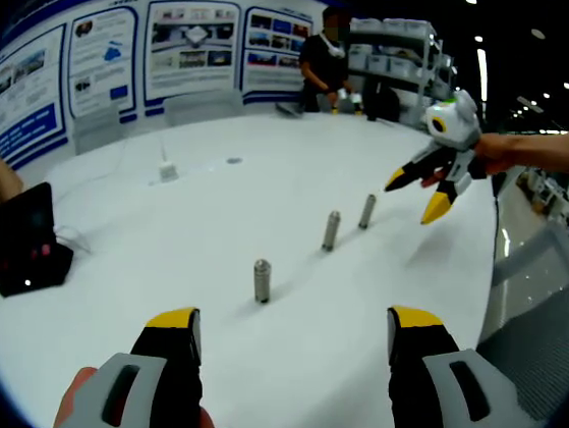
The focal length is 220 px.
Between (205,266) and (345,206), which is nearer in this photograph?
(205,266)

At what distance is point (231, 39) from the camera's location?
1.591 meters

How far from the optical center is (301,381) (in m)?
0.145

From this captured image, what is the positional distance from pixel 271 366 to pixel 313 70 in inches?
64.08

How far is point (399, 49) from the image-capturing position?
250.3cm

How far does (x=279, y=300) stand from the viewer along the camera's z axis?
218 mm

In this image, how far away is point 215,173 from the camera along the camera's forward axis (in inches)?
17.88

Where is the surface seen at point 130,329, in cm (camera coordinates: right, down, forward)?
(-16.1, 12.1, 15.9)

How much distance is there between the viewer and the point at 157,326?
0.249 feet

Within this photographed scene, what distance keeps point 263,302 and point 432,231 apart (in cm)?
32.1

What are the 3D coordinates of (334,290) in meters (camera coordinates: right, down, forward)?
(0.056, 0.088, 0.231)

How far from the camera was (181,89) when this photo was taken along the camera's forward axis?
1623 mm

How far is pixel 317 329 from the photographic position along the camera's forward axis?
0.190 metres

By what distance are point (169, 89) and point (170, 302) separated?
6.765ft

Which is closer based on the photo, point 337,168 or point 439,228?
point 439,228

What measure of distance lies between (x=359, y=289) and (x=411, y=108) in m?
2.454

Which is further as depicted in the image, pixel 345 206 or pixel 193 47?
pixel 193 47

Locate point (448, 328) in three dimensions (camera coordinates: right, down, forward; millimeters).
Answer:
(193, 138, 174)

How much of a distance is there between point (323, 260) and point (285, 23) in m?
2.696

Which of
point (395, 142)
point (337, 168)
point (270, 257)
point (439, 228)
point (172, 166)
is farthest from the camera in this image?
point (395, 142)

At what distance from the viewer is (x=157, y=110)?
158.9 centimetres

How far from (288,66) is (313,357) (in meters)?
2.745

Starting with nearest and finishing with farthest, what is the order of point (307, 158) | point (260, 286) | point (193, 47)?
point (260, 286) → point (307, 158) → point (193, 47)
